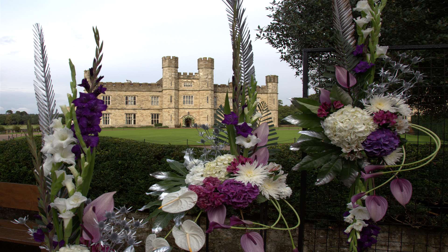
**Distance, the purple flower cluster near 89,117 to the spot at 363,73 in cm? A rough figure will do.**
144 centimeters

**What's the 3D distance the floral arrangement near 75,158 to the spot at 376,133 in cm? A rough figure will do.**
149 centimeters

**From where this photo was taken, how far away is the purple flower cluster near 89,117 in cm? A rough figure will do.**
146 centimeters

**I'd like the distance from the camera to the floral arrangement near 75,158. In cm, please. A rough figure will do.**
147 centimeters

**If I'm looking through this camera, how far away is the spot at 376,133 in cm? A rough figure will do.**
165 centimeters

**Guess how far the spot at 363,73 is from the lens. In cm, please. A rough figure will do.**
176 centimeters

